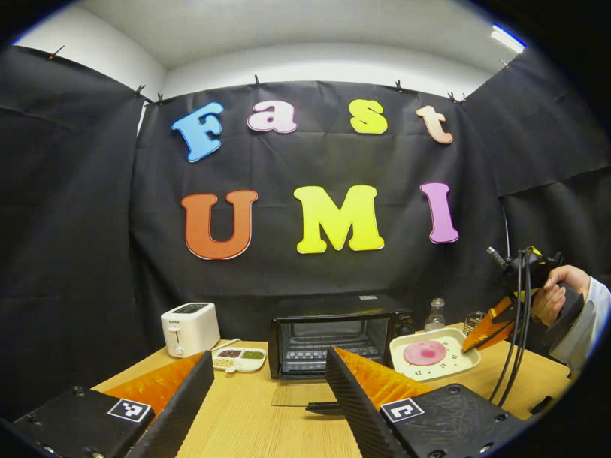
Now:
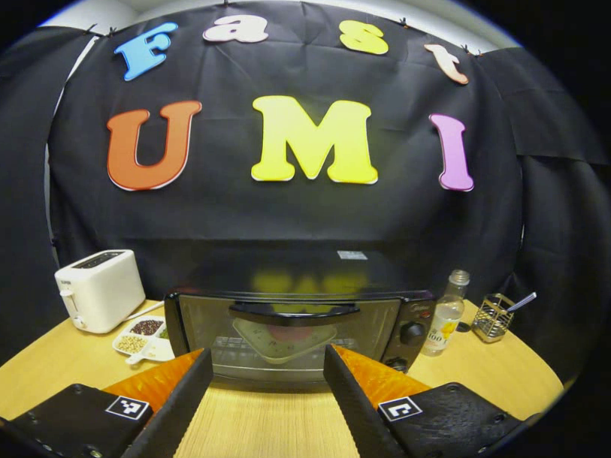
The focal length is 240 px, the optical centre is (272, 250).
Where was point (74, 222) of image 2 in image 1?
[152, 280]
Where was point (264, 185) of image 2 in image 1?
[306, 256]
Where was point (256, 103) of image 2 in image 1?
[296, 193]
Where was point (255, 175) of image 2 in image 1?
[299, 249]
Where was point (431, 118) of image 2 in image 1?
[421, 187]
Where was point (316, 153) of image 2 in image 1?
[340, 230]
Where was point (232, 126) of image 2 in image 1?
[280, 212]
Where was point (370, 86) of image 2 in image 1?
[376, 167]
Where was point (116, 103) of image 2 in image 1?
[186, 182]
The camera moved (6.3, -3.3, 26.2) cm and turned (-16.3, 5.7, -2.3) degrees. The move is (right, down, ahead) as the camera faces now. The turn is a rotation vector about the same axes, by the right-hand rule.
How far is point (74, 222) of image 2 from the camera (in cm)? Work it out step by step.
Same point in image 1: (152, 280)
Lens distortion: too large to triangulate
Depth ≈ 58.2 cm
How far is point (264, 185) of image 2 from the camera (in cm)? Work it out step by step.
Same point in image 1: (306, 256)
Lens distortion: too large to triangulate
Depth ≈ 57.1 cm
